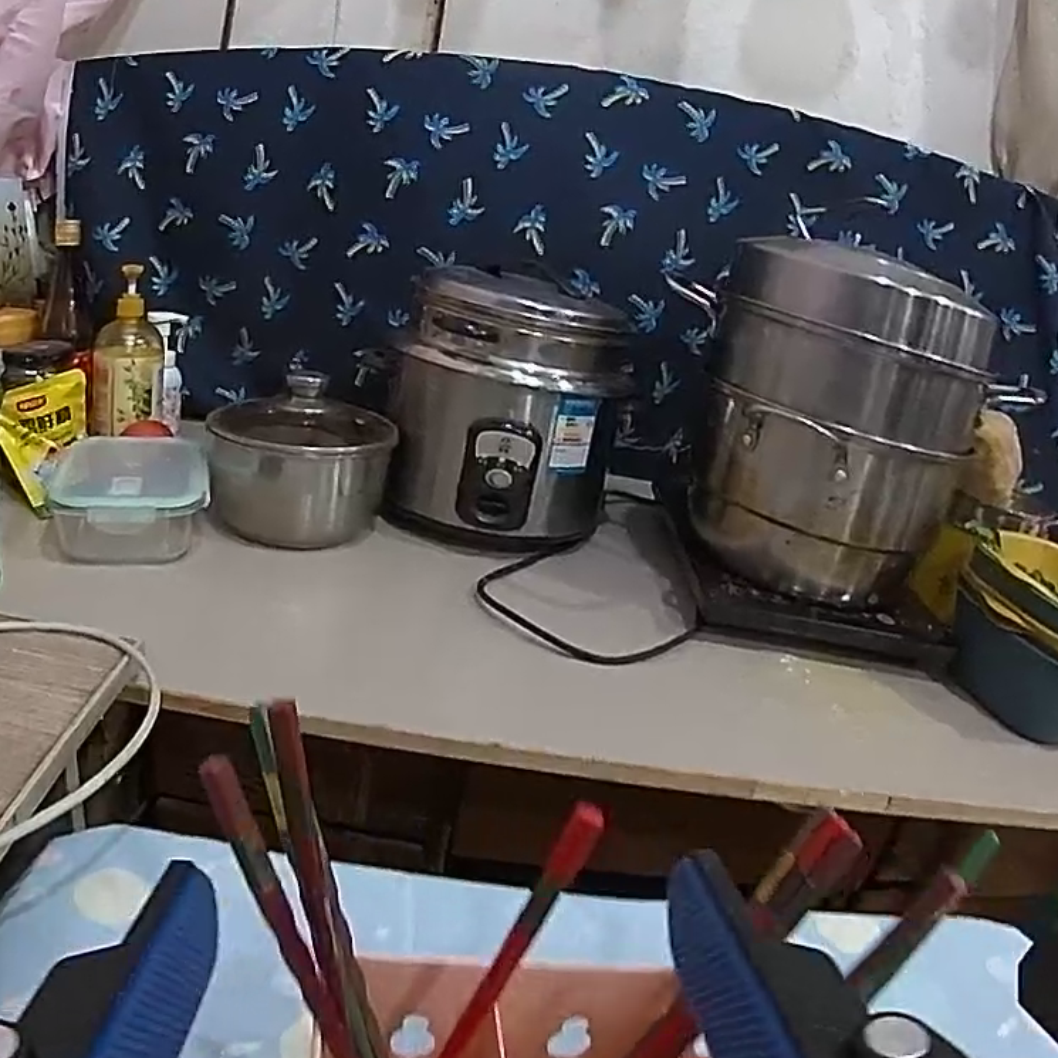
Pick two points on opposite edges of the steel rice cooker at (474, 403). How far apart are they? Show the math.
Real size ≈ 22.4 cm
Opposite edges: (395, 383), (614, 438)
Size in pixels = √((614 − 395)² + (438 − 383)²) = 226 px
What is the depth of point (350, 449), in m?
0.773
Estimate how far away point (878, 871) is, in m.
0.777
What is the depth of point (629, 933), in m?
0.488
